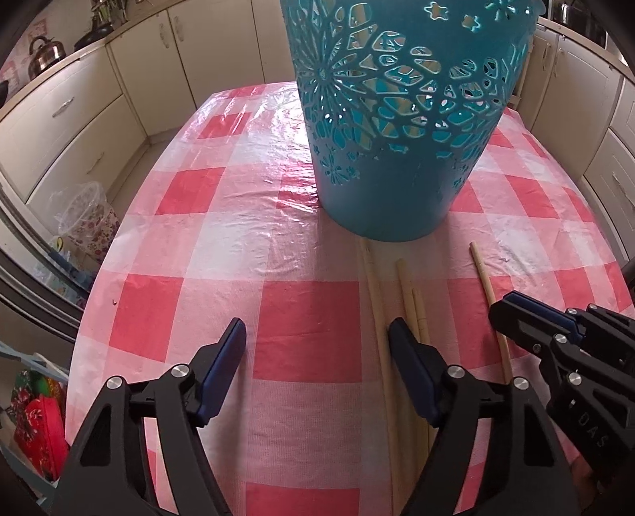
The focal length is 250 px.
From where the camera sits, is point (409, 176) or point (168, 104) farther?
point (168, 104)

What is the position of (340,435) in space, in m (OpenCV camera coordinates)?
(0.011, 0.083, 0.093)

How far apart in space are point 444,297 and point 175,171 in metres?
0.248

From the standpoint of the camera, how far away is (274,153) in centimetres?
20.6

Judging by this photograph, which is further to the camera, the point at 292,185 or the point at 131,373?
the point at 292,185

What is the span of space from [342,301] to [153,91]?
1.354m

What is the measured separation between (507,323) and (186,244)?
20.7 cm

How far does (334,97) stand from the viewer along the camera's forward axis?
0.084 meters

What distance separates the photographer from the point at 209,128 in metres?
0.240

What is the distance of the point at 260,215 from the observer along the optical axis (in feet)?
0.550

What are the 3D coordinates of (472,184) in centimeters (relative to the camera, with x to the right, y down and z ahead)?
(13.6, -6.4, 17.9)

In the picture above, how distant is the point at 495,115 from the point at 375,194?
73 mm

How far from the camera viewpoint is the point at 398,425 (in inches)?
3.69

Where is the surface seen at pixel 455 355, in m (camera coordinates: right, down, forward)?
(0.074, 0.052, 0.110)

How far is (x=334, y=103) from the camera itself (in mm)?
86

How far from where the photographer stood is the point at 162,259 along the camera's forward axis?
0.491 feet

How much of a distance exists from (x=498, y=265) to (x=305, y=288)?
13.1 centimetres

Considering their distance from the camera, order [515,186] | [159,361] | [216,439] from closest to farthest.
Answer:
1. [216,439]
2. [159,361]
3. [515,186]

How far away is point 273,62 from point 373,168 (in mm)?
1068

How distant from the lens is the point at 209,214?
17.0cm

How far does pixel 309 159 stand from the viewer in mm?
200

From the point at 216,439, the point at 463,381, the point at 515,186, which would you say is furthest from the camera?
the point at 515,186

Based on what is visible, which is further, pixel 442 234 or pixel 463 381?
pixel 442 234
